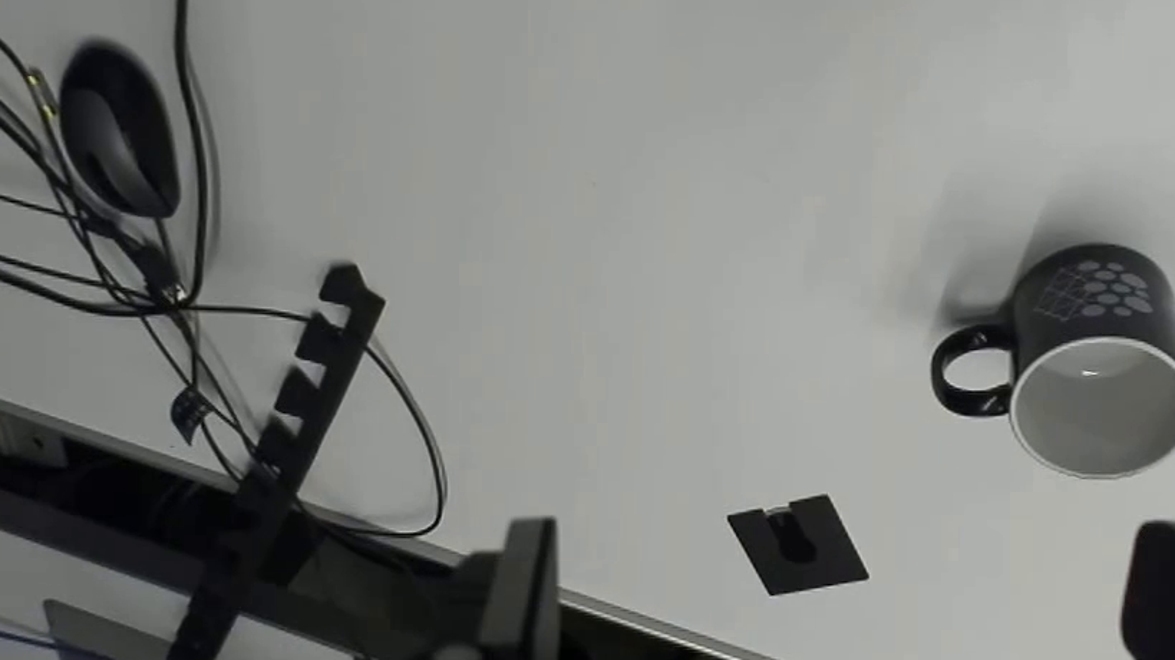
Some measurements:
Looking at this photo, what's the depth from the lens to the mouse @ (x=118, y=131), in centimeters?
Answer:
Roughly 68.7 cm from the viewpoint.
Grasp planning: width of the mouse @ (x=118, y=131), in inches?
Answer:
roughly 2.7 in
